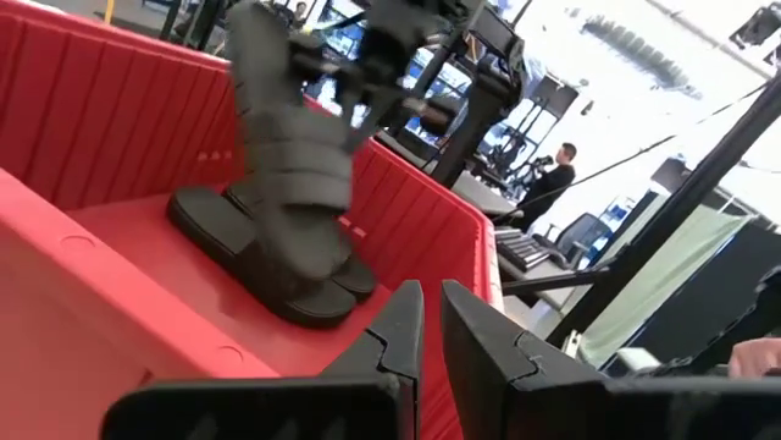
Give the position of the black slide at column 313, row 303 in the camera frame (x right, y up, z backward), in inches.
-4.1, -4.0, -20.0
